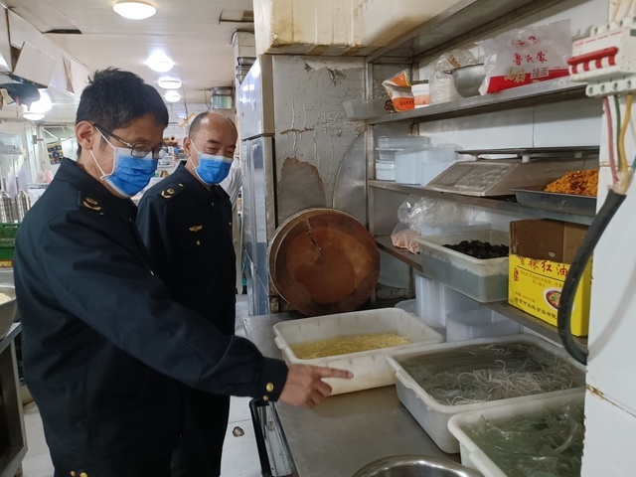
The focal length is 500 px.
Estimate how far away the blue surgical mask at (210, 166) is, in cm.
154.0
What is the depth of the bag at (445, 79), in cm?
161.5
